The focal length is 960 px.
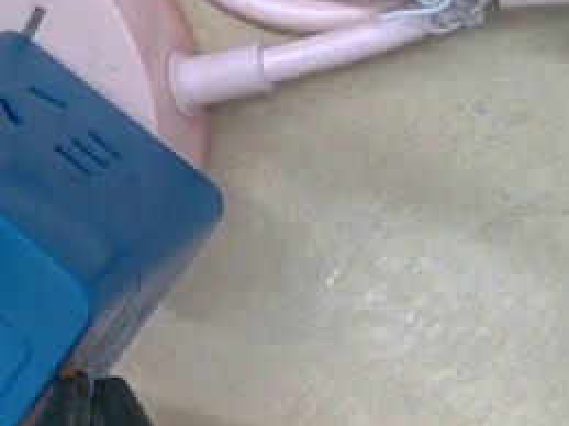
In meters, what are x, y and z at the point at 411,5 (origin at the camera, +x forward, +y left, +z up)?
(0.196, -0.024, 0.041)

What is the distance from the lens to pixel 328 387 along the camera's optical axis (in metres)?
0.225

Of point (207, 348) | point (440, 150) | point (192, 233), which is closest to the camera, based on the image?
point (192, 233)

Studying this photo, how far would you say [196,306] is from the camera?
0.746 feet

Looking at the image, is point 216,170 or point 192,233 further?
point 216,170

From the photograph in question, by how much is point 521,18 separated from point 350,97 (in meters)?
0.036

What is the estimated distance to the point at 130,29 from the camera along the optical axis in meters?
0.188

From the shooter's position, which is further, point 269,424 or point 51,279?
point 269,424

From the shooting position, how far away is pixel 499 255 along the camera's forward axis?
0.207 m

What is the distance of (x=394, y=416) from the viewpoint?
0.222 metres

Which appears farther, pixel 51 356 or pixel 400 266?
pixel 400 266

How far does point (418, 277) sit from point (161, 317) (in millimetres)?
61

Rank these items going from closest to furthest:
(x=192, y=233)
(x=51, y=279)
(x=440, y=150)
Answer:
(x=51, y=279) → (x=192, y=233) → (x=440, y=150)

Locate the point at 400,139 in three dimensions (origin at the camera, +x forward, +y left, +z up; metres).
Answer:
(0.206, -0.023, 0.015)

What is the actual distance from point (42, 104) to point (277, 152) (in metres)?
0.059

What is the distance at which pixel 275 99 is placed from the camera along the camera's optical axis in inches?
8.26

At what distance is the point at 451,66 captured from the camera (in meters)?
0.199

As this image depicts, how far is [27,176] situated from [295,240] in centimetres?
8.1

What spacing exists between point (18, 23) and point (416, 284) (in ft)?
0.330

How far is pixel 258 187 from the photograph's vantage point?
0.216 m

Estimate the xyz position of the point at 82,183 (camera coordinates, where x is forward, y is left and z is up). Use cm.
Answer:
(15.9, 3.4, 0.5)

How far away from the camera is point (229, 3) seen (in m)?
0.204
